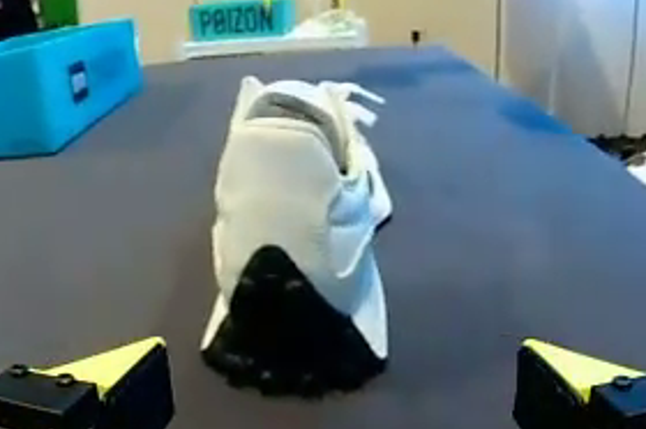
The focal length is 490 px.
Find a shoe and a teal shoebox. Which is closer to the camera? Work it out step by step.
Shoe: pixel (296, 326), depth ≈ 20.3 cm
Teal shoebox: pixel (10, 100), depth ≈ 50.8 cm
Compare the depths: 20.3 < 50.8
Closer: shoe
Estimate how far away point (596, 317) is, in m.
0.245
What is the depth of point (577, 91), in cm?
232.6
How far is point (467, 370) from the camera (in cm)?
22.0
